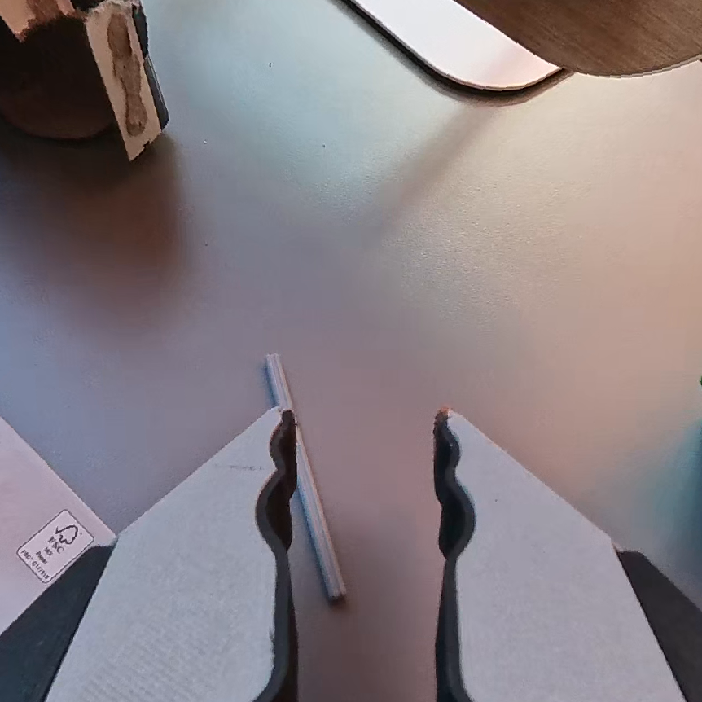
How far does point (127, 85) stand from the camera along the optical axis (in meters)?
0.203

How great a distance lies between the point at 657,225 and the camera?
0.238 meters

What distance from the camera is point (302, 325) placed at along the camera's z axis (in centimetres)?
20.0

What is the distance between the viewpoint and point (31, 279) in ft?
0.655

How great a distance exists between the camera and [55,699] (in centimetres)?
6.6

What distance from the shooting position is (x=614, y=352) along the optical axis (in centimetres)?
20.5

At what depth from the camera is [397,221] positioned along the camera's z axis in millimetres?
228

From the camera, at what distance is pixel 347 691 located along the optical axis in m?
0.141

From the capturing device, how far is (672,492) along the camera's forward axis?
0.179 meters
